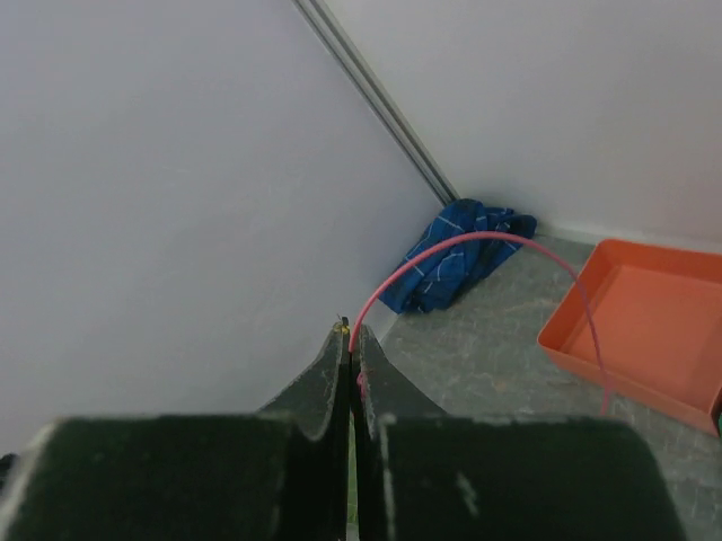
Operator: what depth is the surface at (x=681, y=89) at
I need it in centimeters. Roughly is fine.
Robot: 43
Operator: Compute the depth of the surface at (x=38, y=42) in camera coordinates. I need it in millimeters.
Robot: 545
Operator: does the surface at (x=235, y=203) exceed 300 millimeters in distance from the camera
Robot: Yes
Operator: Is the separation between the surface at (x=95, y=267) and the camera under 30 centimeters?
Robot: No
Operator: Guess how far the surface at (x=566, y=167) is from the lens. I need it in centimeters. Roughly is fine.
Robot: 63
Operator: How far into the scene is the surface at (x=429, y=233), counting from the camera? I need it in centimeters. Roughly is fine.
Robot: 87
